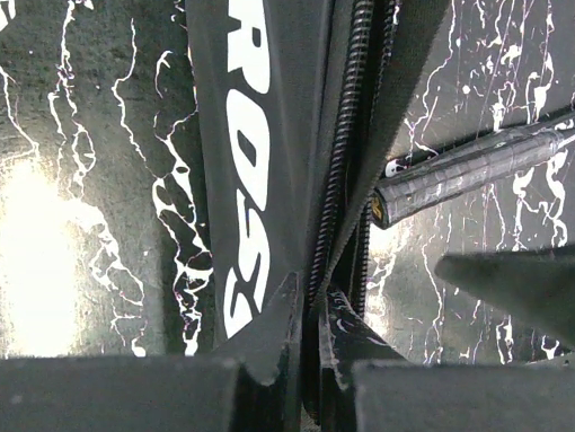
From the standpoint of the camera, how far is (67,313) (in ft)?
0.901

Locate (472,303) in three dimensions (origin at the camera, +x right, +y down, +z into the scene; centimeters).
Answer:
(16.4, 7.8, 37.8)

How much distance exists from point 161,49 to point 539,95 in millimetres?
307

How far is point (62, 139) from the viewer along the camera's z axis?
259 millimetres

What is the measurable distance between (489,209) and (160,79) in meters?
0.279

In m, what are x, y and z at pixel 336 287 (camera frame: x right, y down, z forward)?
(0.014, 0.020, 0.126)

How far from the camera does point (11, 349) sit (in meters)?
0.268

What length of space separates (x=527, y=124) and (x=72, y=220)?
0.348m

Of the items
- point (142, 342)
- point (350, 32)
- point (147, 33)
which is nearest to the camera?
point (350, 32)

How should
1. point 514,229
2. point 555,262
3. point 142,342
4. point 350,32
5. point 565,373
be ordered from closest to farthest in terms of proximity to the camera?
1. point 565,373
2. point 350,32
3. point 555,262
4. point 142,342
5. point 514,229

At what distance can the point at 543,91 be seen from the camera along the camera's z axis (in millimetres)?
365

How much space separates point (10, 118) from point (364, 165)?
226 millimetres

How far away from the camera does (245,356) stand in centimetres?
7.8

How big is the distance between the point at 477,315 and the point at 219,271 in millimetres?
241

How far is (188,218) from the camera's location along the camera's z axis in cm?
28.9

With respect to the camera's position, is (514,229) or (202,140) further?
(514,229)

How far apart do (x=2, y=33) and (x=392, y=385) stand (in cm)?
28.3

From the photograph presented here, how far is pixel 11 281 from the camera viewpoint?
263 mm

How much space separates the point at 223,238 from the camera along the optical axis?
26.9cm

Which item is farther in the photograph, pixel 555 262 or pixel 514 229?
pixel 514 229

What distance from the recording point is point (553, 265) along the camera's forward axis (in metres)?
0.149

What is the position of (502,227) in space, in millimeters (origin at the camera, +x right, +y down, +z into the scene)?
(189, 10, 374)

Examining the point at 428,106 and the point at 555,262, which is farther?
the point at 428,106
